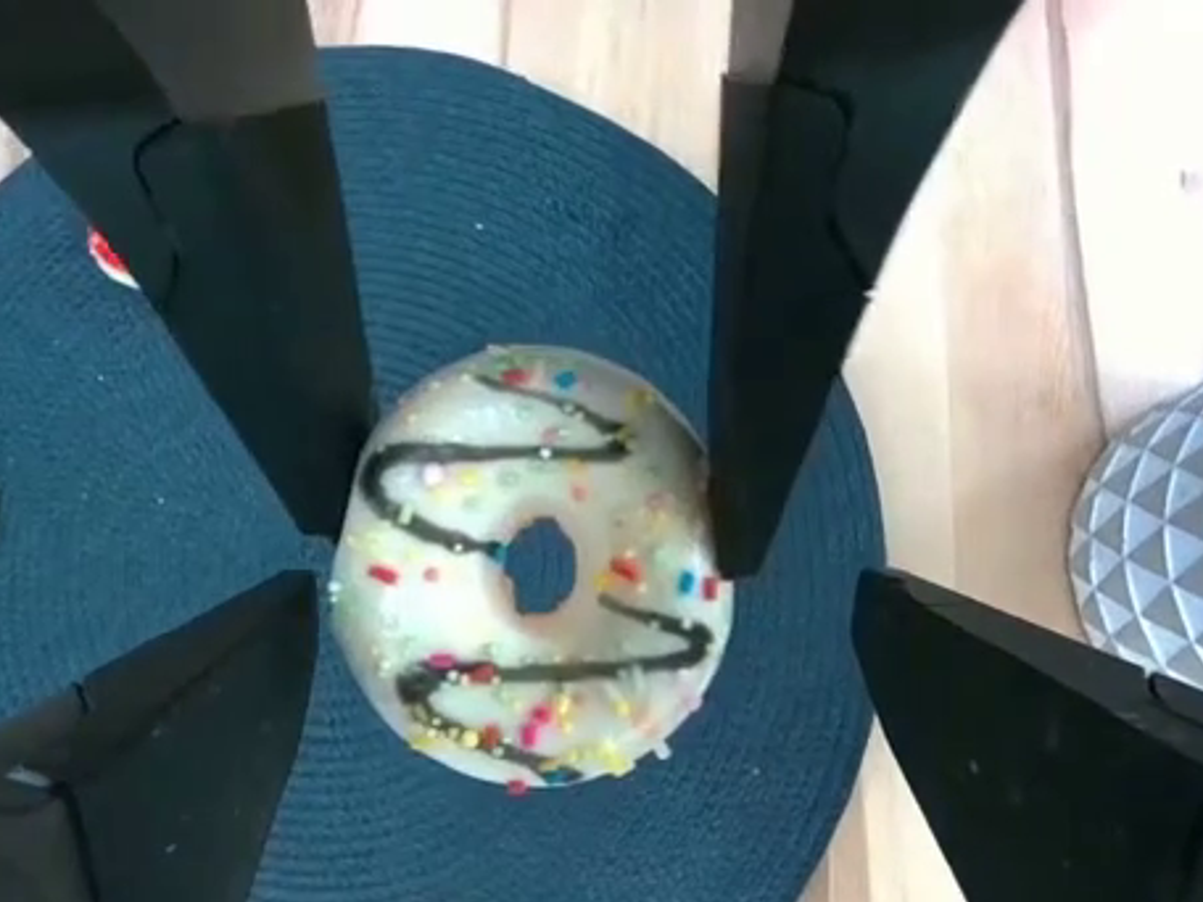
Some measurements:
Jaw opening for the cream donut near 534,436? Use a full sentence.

To grasp the cream donut near 534,436, the gripper must open about 42 millimeters.

